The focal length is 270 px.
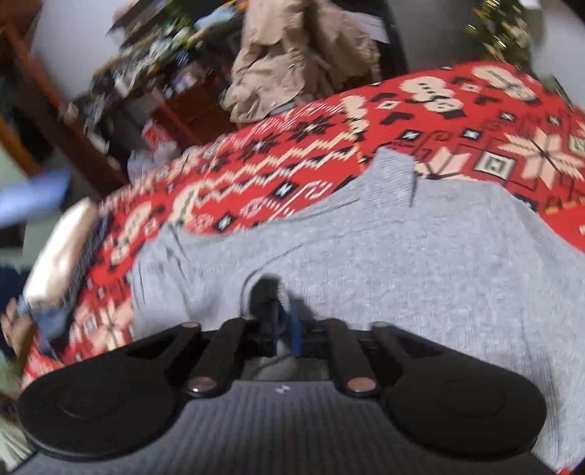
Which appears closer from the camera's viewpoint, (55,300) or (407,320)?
(407,320)

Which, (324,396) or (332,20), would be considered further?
(332,20)

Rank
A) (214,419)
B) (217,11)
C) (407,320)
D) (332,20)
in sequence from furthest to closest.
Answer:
(217,11) → (332,20) → (407,320) → (214,419)

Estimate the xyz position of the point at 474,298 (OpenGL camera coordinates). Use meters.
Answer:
(0.115, -0.035, -0.130)

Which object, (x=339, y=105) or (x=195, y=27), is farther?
(x=195, y=27)

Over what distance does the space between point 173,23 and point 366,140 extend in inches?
71.41

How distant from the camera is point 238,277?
0.22 metres

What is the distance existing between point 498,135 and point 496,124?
25 mm

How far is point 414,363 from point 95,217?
1.843ft

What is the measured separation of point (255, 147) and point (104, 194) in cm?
276.7

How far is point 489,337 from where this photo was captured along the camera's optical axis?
11.2cm

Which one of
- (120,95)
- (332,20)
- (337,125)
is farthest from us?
(120,95)

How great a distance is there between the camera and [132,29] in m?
1.35

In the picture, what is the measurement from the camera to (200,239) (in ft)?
0.98

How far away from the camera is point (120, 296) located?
1.060 feet

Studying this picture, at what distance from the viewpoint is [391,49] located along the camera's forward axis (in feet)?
3.51

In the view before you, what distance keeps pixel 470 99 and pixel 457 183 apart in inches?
7.19

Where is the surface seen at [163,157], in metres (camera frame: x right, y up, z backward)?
(-0.894, 0.621, -1.856)

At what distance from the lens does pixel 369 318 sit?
157 millimetres

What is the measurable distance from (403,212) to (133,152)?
8.321 feet

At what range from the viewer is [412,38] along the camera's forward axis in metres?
0.95

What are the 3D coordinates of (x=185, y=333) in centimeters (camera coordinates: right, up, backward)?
(-3.1, -3.1, -8.1)

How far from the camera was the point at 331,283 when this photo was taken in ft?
0.61
